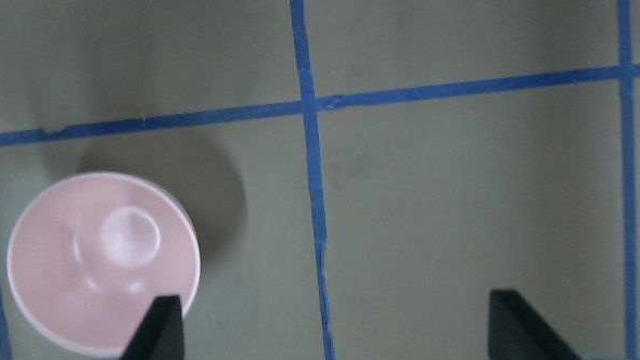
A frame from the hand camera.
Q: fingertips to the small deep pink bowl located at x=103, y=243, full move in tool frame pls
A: Left 0.153 meters, down 0.051 meters and forward 0.200 meters.
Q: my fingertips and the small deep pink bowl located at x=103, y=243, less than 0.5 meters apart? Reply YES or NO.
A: YES.
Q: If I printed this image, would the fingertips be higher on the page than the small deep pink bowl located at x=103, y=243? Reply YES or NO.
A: NO.
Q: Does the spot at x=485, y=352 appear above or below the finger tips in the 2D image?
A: Below.
